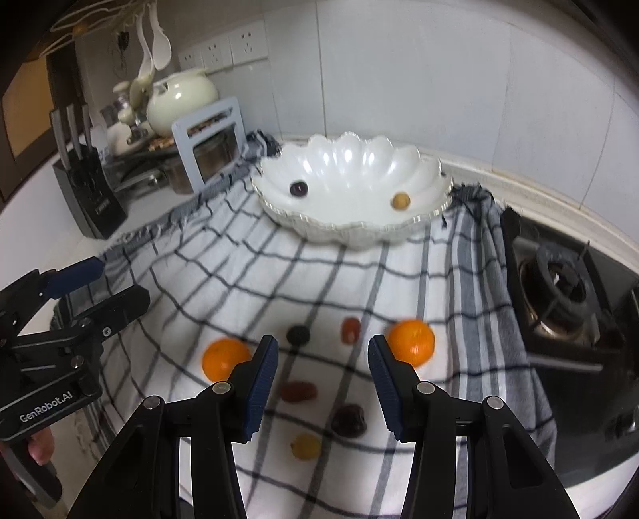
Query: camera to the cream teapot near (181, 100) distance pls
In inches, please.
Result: approximately 12.2 in
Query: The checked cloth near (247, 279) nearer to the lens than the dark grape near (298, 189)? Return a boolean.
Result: true
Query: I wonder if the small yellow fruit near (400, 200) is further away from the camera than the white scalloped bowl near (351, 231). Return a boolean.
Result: true
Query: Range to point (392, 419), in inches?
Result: approximately 2.8 in
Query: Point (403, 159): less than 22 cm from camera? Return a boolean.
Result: false
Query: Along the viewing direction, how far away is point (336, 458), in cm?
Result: approximately 15.7 cm
